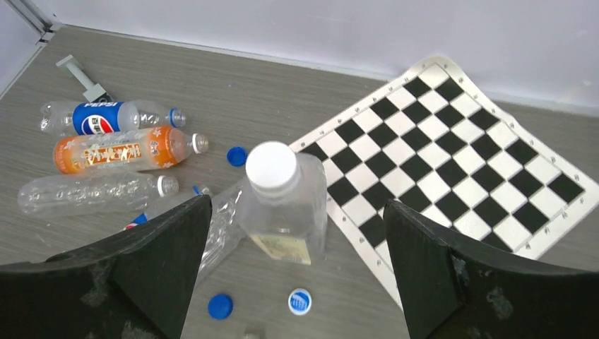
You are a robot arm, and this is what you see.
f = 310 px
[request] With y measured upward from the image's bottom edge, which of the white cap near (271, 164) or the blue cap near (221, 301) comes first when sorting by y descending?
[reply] The white cap.
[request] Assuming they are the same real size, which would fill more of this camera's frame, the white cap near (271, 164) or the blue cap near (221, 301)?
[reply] The white cap.
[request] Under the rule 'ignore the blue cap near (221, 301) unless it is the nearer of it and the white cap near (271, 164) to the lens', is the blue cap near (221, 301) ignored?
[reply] Yes.
